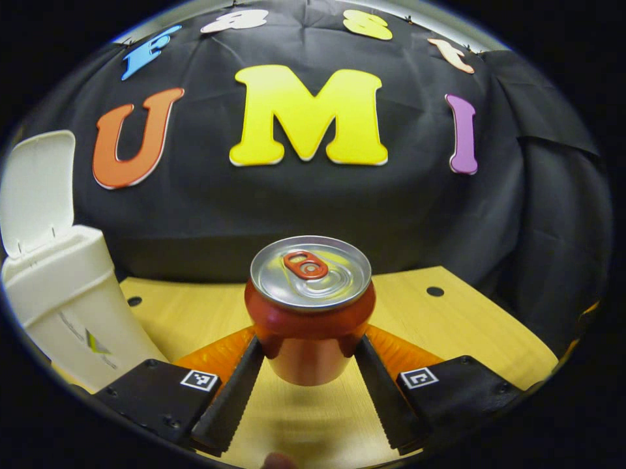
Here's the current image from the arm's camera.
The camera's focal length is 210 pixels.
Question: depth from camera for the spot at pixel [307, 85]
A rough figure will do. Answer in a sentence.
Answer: I'd say 0.35 m.

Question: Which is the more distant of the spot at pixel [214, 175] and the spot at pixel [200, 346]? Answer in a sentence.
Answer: The farther one is the spot at pixel [214, 175].

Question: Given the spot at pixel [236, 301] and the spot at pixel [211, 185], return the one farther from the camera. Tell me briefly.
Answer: the spot at pixel [236, 301]

